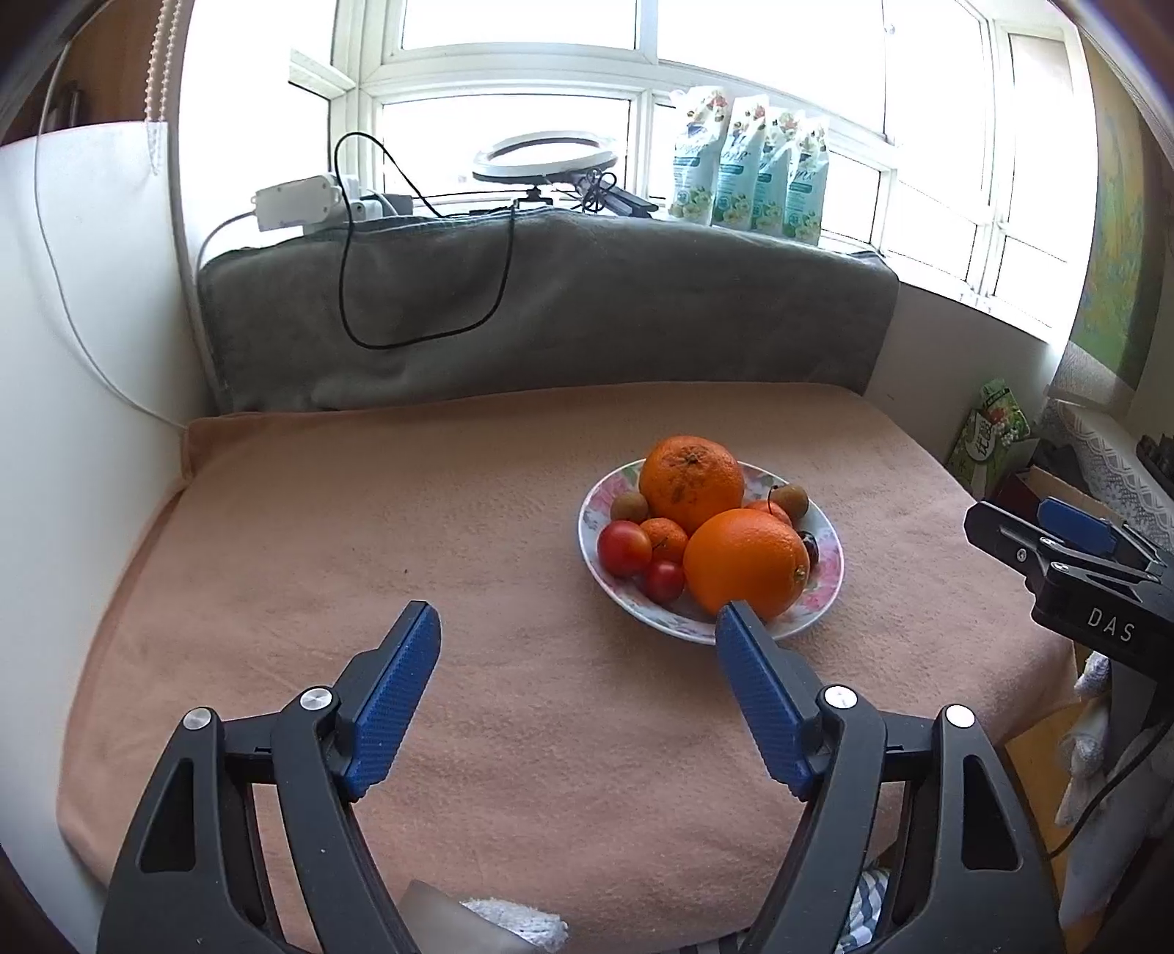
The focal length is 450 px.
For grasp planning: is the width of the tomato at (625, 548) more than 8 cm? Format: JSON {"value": false}
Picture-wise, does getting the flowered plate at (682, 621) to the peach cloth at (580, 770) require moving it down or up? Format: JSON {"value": "down"}
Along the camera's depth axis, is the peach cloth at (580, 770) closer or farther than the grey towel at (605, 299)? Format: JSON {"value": "closer"}
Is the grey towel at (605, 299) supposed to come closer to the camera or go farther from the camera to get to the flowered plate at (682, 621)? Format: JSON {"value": "closer"}
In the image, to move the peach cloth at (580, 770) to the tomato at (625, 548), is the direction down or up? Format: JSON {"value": "up"}
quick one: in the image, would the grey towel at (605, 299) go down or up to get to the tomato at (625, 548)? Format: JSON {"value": "down"}
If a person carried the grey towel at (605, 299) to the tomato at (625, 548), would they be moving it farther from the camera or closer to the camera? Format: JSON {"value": "closer"}
